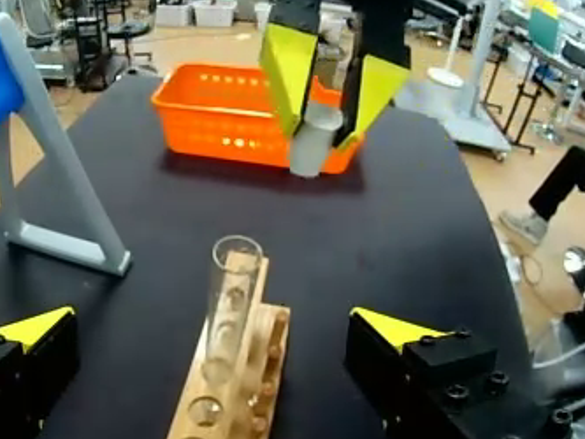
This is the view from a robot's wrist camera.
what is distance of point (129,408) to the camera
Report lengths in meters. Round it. Approximately 0.3 meters.
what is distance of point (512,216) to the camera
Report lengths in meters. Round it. Approximately 1.7 meters.
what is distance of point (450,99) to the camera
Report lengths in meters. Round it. Approximately 2.5 meters.
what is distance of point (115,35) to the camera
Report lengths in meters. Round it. Approximately 2.1 meters.
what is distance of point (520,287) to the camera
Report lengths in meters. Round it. Approximately 1.4 meters.
